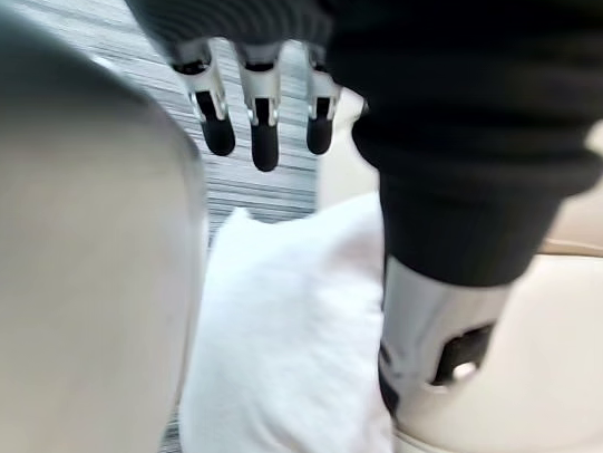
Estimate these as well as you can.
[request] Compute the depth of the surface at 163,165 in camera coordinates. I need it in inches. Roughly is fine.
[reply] 7 in
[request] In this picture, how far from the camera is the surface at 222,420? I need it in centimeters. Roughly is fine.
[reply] 33 cm
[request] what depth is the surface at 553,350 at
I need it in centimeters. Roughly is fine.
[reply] 28 cm
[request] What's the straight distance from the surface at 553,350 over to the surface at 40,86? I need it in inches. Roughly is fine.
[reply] 15 in
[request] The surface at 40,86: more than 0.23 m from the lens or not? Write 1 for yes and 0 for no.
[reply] 0
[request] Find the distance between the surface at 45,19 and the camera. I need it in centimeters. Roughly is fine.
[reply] 48 cm
